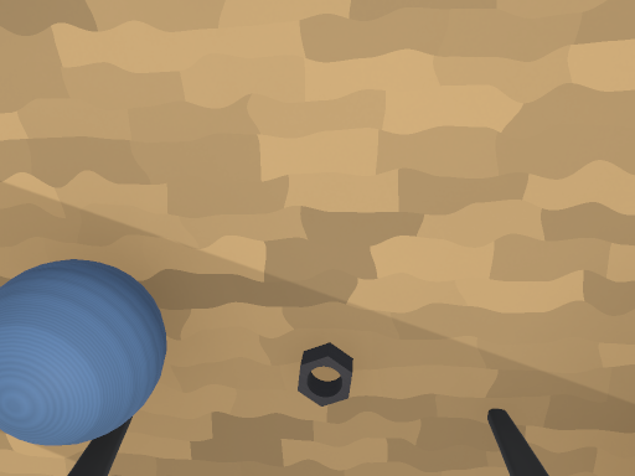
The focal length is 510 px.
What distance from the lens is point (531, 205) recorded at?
113mm

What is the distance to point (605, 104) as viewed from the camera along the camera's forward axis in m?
0.105

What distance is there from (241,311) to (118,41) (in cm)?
6.8

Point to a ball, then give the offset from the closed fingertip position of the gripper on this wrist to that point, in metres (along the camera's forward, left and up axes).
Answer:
[76,351], offset (-0.034, 0.044, 0.023)

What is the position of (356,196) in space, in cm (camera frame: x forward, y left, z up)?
(11.6, -0.9, 0.9)

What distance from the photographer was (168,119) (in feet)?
0.376

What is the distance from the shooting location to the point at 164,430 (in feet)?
0.470

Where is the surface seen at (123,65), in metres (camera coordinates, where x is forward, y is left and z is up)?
(0.112, 0.043, 0.038)

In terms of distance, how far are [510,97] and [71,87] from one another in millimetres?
96

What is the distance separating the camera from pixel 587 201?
0.366ft

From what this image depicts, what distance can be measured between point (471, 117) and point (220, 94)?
5.5cm

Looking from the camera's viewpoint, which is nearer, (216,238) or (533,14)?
(533,14)

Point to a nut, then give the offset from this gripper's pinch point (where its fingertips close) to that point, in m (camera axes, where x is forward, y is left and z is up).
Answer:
(320, 387), offset (0.001, -0.003, 0.007)

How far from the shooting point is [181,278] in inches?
5.01

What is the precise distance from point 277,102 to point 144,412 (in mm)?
93

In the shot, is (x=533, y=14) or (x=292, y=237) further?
(x=292, y=237)

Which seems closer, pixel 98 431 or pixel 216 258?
pixel 98 431

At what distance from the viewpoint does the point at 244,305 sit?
0.420 feet

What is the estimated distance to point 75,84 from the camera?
0.374ft
